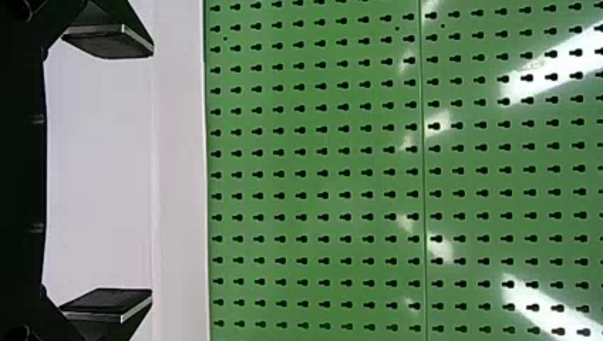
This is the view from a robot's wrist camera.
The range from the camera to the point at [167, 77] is 583mm.
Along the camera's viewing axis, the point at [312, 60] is 725mm out.
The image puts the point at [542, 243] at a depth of 669mm.
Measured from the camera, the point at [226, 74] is 744mm away.
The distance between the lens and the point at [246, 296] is 732mm.
